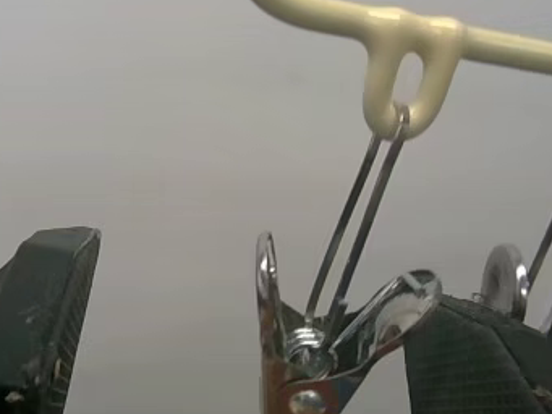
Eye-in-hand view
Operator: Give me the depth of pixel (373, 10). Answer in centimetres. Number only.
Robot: 15.9
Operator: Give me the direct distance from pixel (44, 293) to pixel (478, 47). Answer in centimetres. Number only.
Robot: 13.9
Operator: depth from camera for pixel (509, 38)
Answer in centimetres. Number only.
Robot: 18.0
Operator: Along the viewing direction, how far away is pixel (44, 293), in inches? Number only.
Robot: 2.8
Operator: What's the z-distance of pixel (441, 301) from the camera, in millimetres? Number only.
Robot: 102
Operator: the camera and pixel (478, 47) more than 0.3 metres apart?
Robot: Nope.
